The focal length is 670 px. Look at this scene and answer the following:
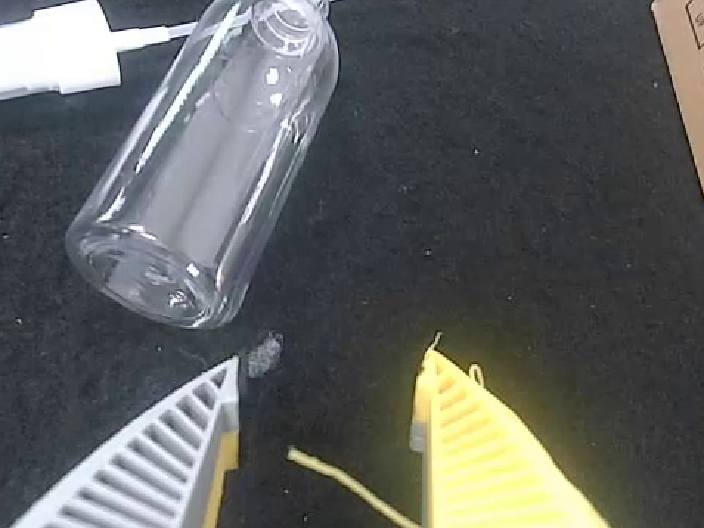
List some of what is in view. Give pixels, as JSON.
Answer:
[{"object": "uncapped bottle", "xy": [214, 161]}]

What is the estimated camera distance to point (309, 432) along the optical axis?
181 mm

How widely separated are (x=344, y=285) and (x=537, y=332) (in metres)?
0.064

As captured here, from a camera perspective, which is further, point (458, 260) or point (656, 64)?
point (656, 64)

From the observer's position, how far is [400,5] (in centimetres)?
28.0

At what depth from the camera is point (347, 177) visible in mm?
227

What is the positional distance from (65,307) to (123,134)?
0.061 m

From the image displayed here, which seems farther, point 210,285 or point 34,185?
point 34,185

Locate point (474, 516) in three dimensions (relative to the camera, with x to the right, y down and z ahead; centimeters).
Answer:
(1.7, 3.6, 9.5)

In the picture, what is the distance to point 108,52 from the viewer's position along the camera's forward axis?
0.683 feet

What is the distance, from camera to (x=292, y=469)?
0.175 m

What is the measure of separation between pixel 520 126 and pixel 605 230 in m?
0.051

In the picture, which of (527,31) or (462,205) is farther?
(527,31)

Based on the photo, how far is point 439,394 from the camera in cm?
12.6

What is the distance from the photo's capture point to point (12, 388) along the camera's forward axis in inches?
6.51

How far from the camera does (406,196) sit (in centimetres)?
23.0

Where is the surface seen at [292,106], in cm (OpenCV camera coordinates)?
(-1.7, -4.4, 18.9)

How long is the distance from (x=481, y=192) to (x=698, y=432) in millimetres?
103
